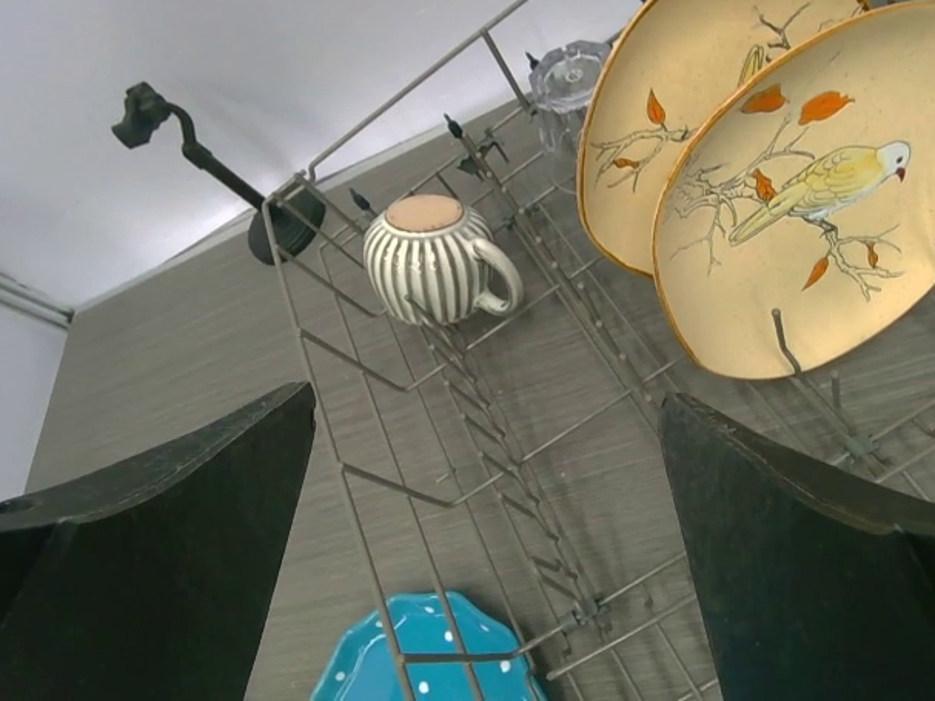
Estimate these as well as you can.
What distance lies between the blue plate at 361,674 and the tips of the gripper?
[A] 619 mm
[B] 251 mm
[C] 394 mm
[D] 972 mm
[C]

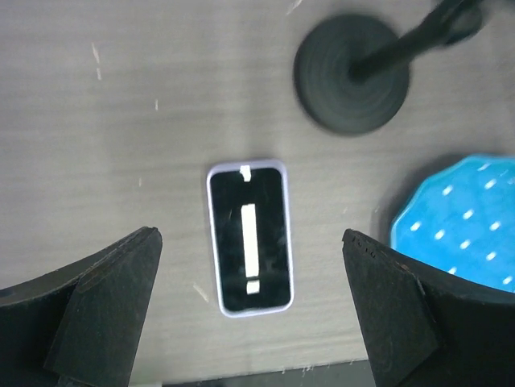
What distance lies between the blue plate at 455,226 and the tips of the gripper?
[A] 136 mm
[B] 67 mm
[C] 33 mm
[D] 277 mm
[D]

